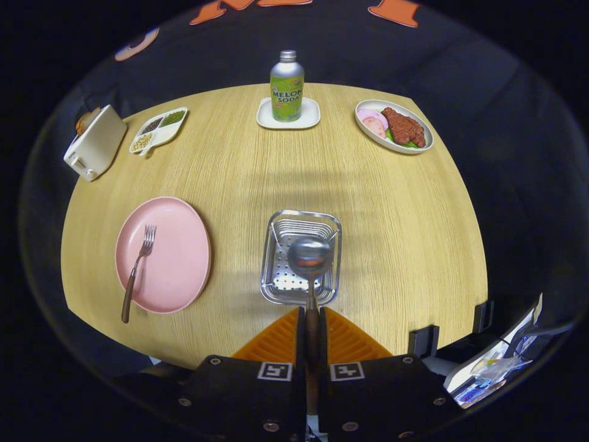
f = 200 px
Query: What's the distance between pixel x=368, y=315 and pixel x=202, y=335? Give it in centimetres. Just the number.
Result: 25.8
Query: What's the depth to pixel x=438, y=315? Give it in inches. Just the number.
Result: 9.4
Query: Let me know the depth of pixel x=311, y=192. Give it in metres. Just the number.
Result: 0.322
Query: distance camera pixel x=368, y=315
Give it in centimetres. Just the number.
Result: 24.8
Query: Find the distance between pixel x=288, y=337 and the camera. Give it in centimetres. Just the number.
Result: 9.5
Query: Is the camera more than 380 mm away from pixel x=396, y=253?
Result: No.
